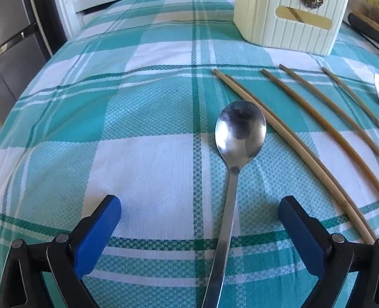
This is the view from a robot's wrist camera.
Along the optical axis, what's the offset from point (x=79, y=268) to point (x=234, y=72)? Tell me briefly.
Roughly 123 mm farther from the camera.
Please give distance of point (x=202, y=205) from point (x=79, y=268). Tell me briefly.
Straight line: 78 mm.
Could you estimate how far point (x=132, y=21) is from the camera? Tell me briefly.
Roughly 301 mm.
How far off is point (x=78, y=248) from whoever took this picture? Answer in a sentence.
I'd estimate 63 mm.
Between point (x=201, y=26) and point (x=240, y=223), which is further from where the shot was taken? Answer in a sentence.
The farther one is point (x=201, y=26).
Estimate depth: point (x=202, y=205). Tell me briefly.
111 mm, roughly.
